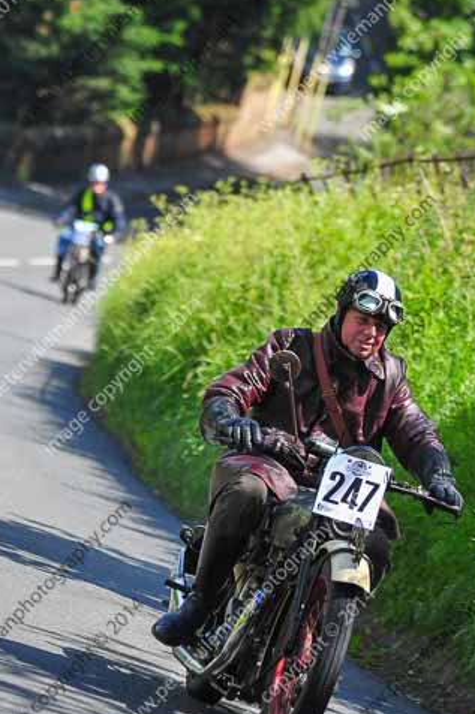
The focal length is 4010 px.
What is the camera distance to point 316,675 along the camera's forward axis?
14142 millimetres

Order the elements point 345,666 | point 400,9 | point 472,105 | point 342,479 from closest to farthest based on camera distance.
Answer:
point 342,479 → point 345,666 → point 472,105 → point 400,9

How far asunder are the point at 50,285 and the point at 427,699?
4064cm

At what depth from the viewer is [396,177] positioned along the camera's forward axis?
39.0m

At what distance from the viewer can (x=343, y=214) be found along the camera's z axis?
113 ft

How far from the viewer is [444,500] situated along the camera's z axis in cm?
1556

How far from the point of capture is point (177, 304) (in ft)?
112

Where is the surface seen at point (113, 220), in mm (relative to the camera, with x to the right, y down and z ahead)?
(-1698, -1861, 54700)

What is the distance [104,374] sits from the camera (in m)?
37.6

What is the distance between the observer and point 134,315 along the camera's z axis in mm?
37718

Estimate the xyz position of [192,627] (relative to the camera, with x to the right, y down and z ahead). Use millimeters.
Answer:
(-181, 1093, 16173)

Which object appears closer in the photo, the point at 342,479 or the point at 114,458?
the point at 342,479

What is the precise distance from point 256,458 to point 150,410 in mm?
16475

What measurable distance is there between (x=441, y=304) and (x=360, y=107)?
32.1 meters

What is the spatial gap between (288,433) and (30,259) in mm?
49885

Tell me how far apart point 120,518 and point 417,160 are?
817cm

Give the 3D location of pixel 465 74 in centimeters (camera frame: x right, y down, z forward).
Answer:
(329, -409, 5791)

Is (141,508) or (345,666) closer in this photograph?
(345,666)

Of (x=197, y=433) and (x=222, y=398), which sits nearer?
(x=222, y=398)

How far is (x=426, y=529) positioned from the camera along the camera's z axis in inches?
852

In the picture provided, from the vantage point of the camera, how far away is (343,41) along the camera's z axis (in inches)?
2630

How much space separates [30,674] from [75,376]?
81.5 feet

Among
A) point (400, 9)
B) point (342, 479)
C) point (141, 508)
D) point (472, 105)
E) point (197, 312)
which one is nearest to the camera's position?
point (342, 479)
